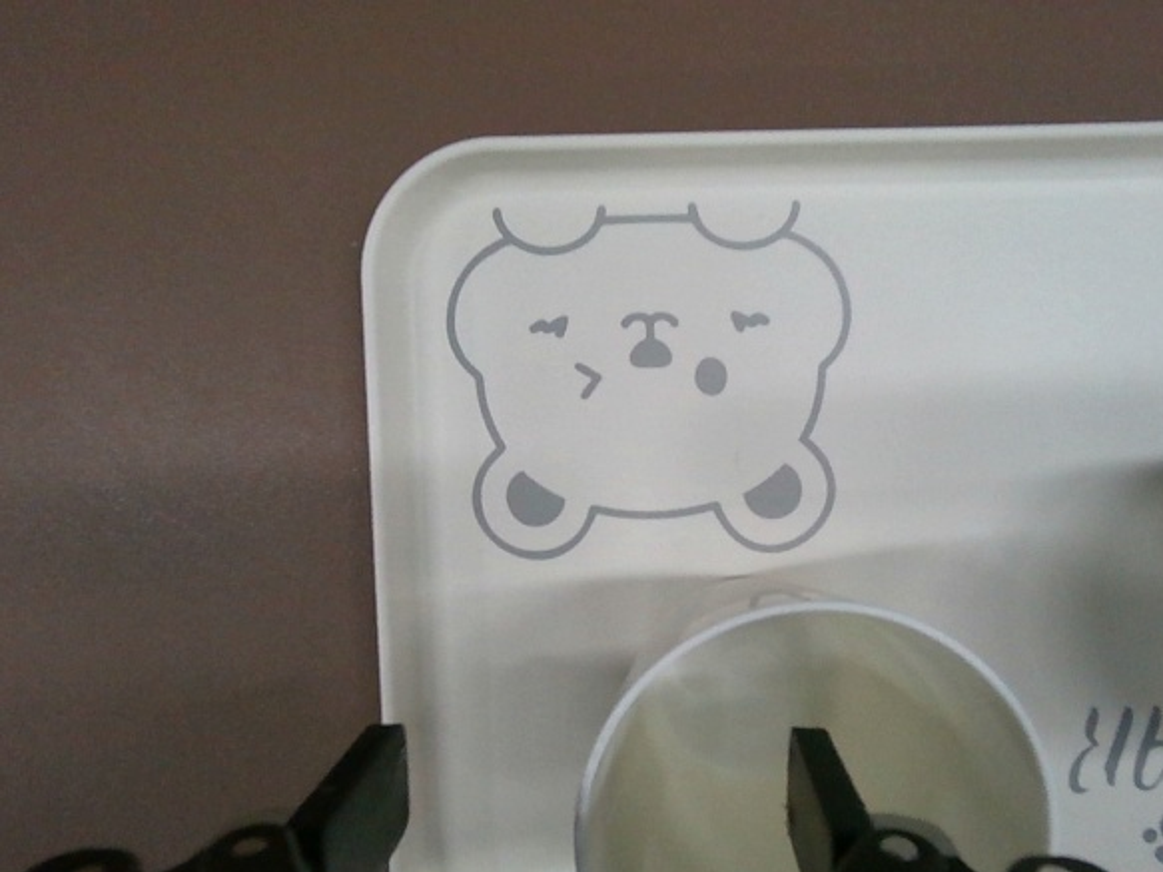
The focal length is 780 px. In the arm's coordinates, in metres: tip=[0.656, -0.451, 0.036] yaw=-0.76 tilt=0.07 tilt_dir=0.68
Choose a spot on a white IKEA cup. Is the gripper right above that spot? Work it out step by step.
White IKEA cup: pixel (685, 857)
Spot straight below the gripper: (596, 780)
Gap right in the image ~ 0.019 m
Gap up in the image ~ -0.017 m
Image right, in the arm's axes = (cos(yaw), sin(yaw)) = (cos(-0.76), sin(-0.76)) = (0.725, -0.689)
Image up, in the arm's axes = (-sin(yaw), cos(yaw)) = (0.689, 0.725)
Move = gap right * image right + gap up * image up = 0.019 * (0.725, -0.689) + (-0.017) * (0.689, 0.725) = (0.002, -0.025) m
Goal = tip + move = (0.656, -0.451) + (0.002, -0.025) = (0.658, -0.476) m
Length of the move = sqrt(0.002**2 + (-0.025)**2) = 0.025 m
Lined up (within 0.02 m)? 0.025 >= 0.02, so no
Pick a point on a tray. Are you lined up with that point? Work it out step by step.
Tray: pixel (946, 378)
Spot straight below the gripper: (596, 780)
Gap right in the image ~ 0.091 m
Gap up in the image ~ 0.088 m
Image right, in the arm's axes = (cos(yaw), sin(yaw)) = (cos(-0.76), sin(-0.76)) = (0.725, -0.689)
Image up, in the arm's axes = (-sin(yaw), cos(yaw)) = (0.689, 0.725)
Move = gap right * image right + gap up * image up = 0.091 * (0.725, -0.689) + 0.088 * (0.689, 0.725) = (0.127, 0.001) m
Goal = tip + move = (0.656, -0.451) + (0.127, 0.001) = (0.783, -0.450) m
Length of the move = sqrt(0.127**2 + 0.001**2) = 0.127 m
Lined up (within 0.02 m)? 0.127 >= 0.02, so no
